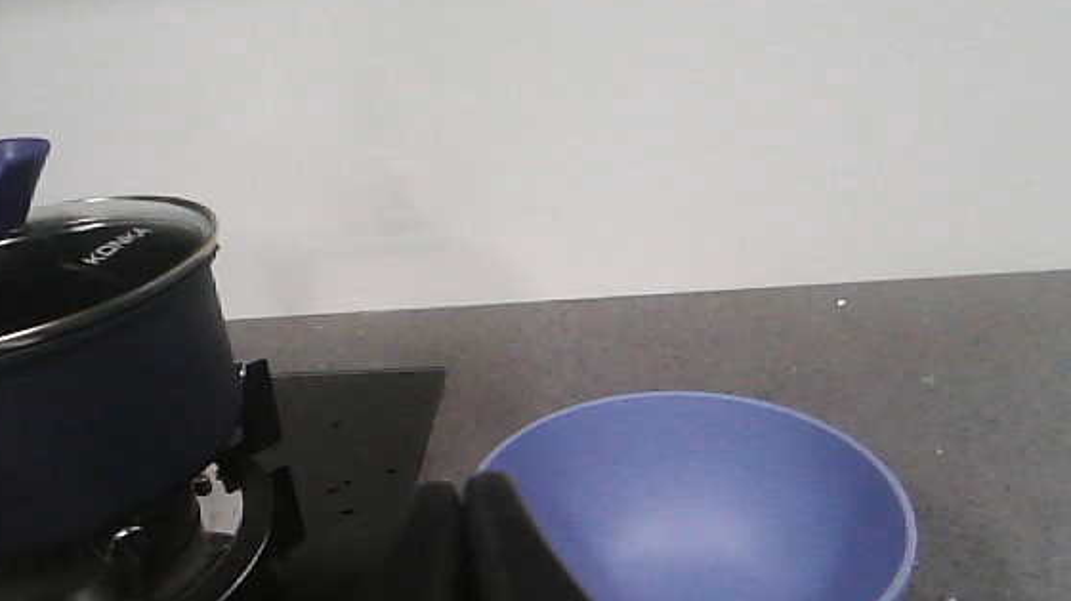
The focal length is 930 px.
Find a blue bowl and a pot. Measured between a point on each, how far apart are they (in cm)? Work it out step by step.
Blue bowl: pixel (737, 537), depth ≈ 38.8 cm
Pot: pixel (46, 380), depth ≈ 31.9 cm
Offset across the image ≈ 26.4 cm
Depth offset = 38.8 - 31.9 = 6.9 cm
Total distance = √(offset across the image² + depth offset²) = √(26.4² + 6.9²) = 27.3 cm
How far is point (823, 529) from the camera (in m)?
0.36
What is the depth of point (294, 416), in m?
0.54
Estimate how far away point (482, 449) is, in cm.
50.6
